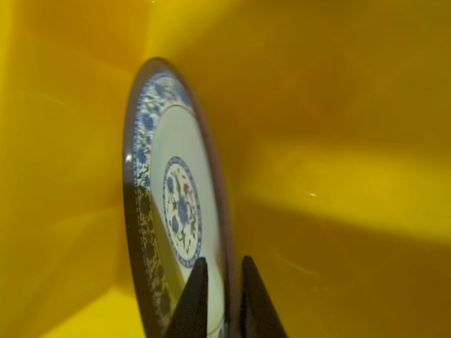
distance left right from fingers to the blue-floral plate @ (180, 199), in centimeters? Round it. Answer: Left 2cm.
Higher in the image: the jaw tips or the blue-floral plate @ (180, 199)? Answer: The blue-floral plate @ (180, 199).
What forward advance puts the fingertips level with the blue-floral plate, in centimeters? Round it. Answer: About 4cm.
